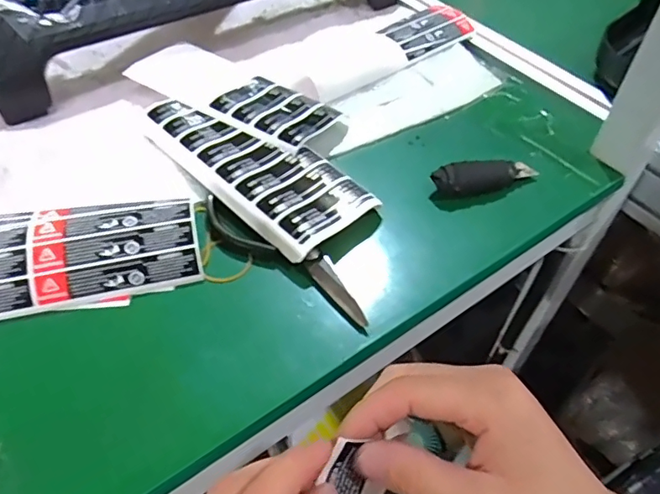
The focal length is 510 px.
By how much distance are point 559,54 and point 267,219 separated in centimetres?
131.0

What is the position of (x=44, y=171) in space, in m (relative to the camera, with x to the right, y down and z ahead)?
(-0.257, -0.068, 0.458)

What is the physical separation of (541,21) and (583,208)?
1.14 metres

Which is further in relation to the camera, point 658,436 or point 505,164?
point 658,436

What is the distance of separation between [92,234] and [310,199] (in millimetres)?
171

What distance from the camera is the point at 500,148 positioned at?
49.6 centimetres

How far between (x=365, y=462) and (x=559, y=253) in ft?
1.42

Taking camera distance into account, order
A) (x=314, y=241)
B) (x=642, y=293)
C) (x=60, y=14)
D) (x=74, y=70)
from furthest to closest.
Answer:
(x=642, y=293) > (x=74, y=70) > (x=60, y=14) > (x=314, y=241)

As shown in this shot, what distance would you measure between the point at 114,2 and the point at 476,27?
41.1cm

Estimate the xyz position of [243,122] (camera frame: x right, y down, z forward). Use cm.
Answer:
(-8.0, -11.6, 47.2)

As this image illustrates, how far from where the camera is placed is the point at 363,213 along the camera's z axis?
0.42 m

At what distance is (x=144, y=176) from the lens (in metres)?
0.47

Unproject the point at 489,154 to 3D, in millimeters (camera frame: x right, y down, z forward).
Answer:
(153, -89, 490)

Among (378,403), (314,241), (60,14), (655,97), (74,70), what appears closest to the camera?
(378,403)

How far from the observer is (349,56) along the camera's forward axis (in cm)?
55.3

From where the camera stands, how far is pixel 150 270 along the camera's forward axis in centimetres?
39.0

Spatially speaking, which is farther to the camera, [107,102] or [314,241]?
[107,102]

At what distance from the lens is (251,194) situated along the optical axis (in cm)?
42.0

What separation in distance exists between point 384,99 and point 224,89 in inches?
6.55

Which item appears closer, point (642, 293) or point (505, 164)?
point (505, 164)

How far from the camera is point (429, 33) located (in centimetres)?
58.3

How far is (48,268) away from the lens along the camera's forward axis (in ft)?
1.25

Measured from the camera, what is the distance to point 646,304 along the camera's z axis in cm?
110.0
